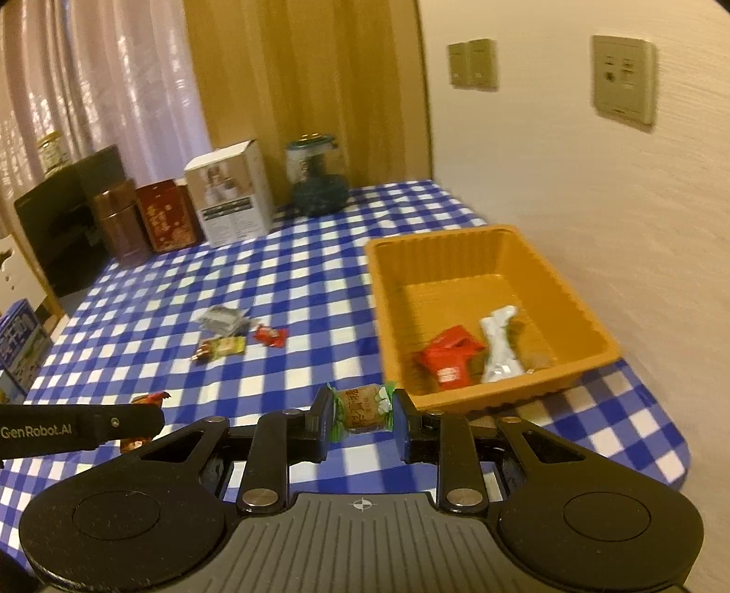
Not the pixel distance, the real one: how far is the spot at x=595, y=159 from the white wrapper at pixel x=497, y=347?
10 inches.
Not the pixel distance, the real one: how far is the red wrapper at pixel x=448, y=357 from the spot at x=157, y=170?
67 inches.
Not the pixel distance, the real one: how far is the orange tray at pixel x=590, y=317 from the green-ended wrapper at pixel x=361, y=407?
11 inches.
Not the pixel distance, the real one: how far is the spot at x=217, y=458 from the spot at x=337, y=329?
14 inches.
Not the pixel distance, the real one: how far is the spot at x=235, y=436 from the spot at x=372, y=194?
30 inches.
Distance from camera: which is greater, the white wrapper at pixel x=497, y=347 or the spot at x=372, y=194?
The spot at x=372, y=194.
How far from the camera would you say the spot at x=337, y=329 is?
17 inches.
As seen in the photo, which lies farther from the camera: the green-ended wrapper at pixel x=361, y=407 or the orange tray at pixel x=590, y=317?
The orange tray.
